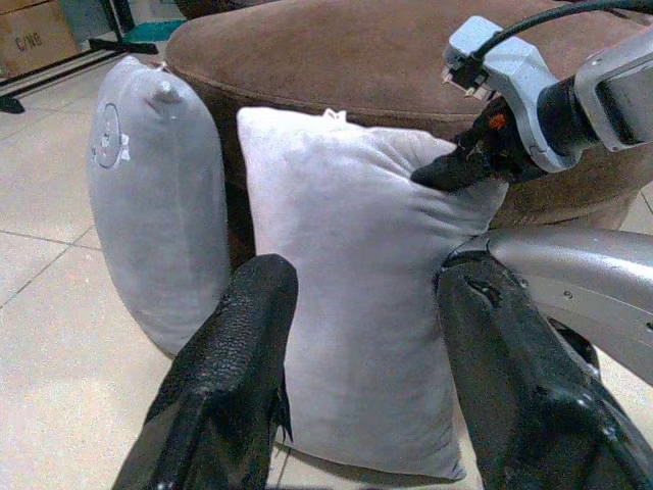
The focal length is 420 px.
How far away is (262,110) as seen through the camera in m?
0.446

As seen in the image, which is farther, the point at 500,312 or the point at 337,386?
the point at 337,386

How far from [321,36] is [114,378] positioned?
566mm

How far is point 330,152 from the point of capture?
37.7cm

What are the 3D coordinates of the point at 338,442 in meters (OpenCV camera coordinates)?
(0.006, 0.218, 0.455)

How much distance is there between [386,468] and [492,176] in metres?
0.343

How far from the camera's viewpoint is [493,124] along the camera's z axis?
30.9 centimetres

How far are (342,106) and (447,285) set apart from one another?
0.379 meters

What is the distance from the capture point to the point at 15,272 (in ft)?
2.650

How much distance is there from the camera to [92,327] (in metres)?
0.702

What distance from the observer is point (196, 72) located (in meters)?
0.519

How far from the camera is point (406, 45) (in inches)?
17.68

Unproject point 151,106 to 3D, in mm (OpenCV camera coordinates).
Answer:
(-183, -138, 415)

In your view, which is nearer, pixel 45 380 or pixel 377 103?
pixel 377 103

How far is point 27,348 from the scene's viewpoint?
2.214 ft

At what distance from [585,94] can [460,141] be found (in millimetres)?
88

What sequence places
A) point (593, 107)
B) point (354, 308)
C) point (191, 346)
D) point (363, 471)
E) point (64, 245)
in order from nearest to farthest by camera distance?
point (191, 346)
point (593, 107)
point (354, 308)
point (363, 471)
point (64, 245)

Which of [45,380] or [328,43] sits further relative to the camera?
[45,380]

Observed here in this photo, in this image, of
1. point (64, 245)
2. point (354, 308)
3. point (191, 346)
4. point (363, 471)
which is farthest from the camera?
point (64, 245)

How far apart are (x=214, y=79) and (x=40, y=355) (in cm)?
52.8

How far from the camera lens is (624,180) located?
19.55 inches

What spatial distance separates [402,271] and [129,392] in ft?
1.548

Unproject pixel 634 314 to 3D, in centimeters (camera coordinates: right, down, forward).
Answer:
(19.8, 4.7, 27.3)
